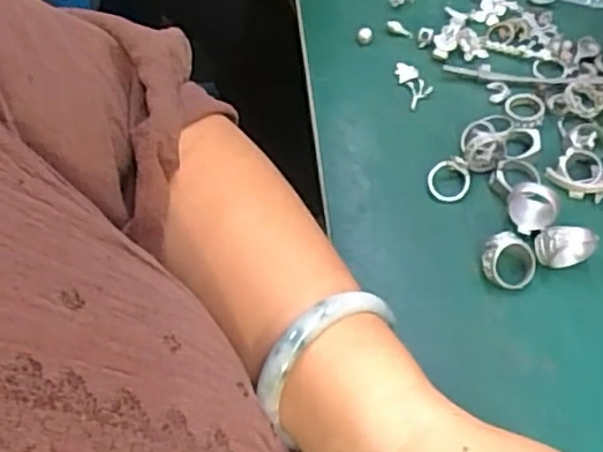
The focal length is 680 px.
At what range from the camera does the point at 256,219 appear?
0.935 feet

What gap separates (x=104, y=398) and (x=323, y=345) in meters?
0.089

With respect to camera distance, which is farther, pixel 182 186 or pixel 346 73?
pixel 346 73

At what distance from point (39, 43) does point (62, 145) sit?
0.038 m

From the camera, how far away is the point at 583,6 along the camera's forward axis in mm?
441

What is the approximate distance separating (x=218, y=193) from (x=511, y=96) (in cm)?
21.2

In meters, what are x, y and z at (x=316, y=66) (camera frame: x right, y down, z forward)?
(0.010, -0.103, 0.439)

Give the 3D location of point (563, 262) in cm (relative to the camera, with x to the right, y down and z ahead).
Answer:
(13.4, 1.9, 34.8)

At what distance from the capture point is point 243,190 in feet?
0.958

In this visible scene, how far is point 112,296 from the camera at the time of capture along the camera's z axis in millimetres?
202

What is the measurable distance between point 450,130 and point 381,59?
2.82 inches

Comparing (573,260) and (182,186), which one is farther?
(573,260)

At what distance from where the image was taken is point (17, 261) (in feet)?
0.595

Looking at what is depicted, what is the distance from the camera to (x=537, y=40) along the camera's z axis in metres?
0.433

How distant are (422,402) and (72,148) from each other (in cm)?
14.7

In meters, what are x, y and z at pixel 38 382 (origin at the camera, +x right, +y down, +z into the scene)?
(-0.065, 0.039, 0.169)

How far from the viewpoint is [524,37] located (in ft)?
1.429

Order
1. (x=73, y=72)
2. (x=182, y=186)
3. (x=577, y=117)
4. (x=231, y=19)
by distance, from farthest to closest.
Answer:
(x=231, y=19) → (x=577, y=117) → (x=182, y=186) → (x=73, y=72)

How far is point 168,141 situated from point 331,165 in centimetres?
13.9

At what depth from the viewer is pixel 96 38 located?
0.932 ft

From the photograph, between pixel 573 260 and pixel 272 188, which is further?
pixel 573 260

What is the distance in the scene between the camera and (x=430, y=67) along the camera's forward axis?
1.397ft

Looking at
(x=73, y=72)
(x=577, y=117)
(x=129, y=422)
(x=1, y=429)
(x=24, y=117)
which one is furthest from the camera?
(x=577, y=117)
